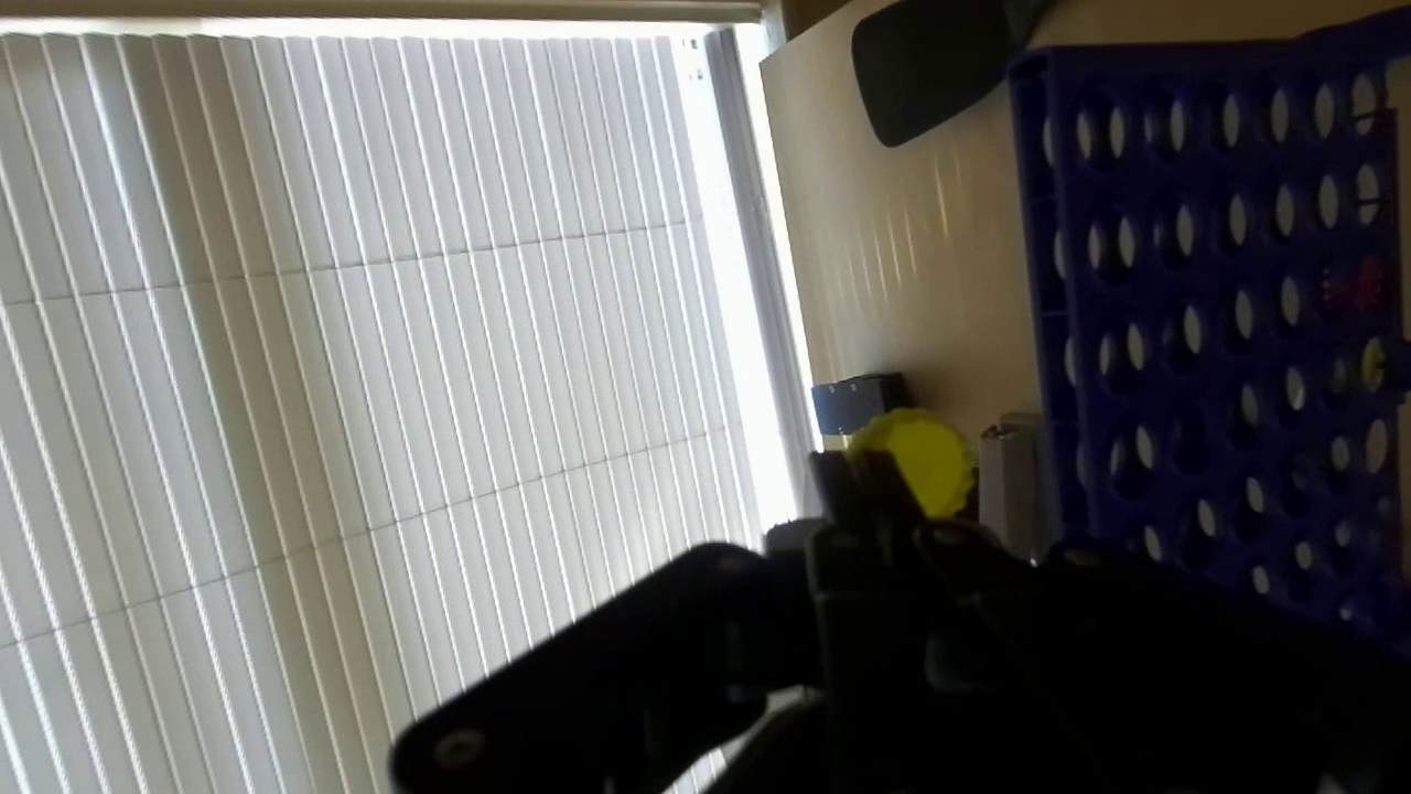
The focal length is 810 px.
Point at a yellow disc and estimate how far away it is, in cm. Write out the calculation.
Location: (933, 455)
Edge pixels: (872, 420), (968, 494)
Size in the image = √((968 − 872)² + (494 − 420)²) = 121 px
True size ≈ 2.6 cm
Depth = focal length × true size / size in the image = 810 × 2.6 / 121 = 17.4 cm
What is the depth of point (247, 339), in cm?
60.9
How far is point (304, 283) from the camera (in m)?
0.625
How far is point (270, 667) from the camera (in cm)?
62.2
